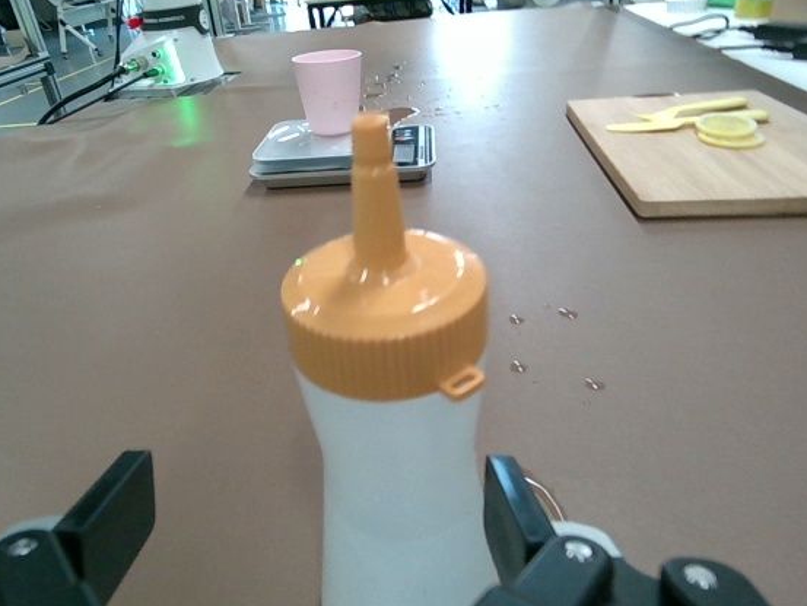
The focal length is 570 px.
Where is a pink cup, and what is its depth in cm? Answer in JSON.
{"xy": [326, 89], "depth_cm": 60.7}
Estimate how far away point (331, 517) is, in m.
0.17
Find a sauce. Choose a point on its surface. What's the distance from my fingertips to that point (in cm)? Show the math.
Where the fingertips would meet: pixel (324, 466), depth ≈ 16.4 cm
Sauce: pixel (385, 332), depth ≈ 12.3 cm
Ahead = object depth - fingertip depth = 12.3 - 16.4 = -4.1 cm
Right of the fingertips ≈ 1.6 cm
Down from the fingertips ≈ -4.4 cm
Distance = sqrt(ahead^2 + right^2 + down^2) = sqrt((-4.1)^2 + 1.6^2 + (-4.4)^2) = 6.2 cm
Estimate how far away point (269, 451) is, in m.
0.30
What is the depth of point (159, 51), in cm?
107.7
